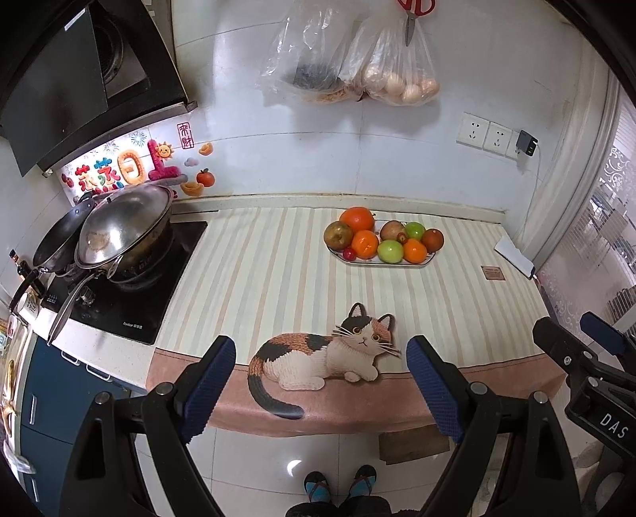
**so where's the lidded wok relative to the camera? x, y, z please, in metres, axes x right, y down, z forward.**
[-0.422, -0.076, 0.394]

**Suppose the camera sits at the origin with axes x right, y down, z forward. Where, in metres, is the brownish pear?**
[0.039, -0.077, 0.523]

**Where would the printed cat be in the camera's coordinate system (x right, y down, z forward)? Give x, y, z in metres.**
[0.011, 0.148, 0.421]

